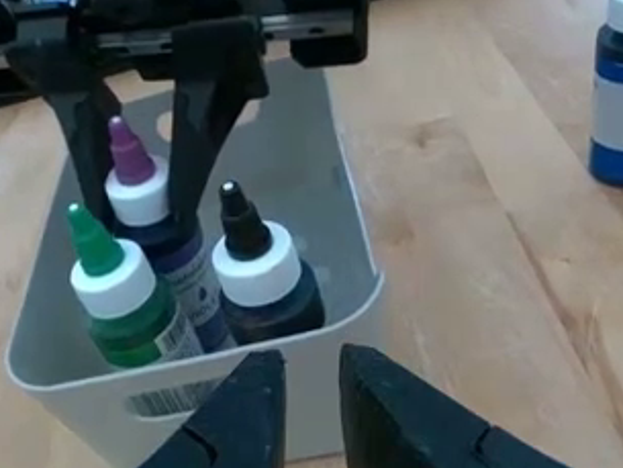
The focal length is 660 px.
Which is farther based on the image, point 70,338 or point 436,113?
point 436,113

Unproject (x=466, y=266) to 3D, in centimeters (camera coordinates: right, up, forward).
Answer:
(7.3, -1.6, 32.4)

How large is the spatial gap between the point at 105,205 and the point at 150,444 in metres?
0.092

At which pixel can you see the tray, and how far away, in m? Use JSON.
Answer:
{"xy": [45, 360], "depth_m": 0.244}

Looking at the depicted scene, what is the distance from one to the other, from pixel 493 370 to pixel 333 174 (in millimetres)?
150

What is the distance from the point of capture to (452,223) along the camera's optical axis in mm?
349

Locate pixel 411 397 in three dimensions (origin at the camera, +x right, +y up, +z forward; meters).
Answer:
(0.012, -0.021, 0.086)

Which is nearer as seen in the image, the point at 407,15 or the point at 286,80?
the point at 286,80

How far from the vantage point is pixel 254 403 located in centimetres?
8.1

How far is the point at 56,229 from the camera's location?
0.919 feet

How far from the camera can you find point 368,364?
97 mm

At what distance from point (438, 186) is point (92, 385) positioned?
0.227 metres

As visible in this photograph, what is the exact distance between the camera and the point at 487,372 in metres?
0.278

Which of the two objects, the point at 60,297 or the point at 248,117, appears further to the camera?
the point at 248,117

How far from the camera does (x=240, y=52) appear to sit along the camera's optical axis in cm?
24.6

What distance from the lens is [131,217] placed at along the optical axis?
24.5cm

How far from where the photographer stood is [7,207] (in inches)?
18.08

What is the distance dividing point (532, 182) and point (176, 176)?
0.200 meters

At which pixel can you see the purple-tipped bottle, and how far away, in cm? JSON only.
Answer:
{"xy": [131, 197], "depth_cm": 24.0}
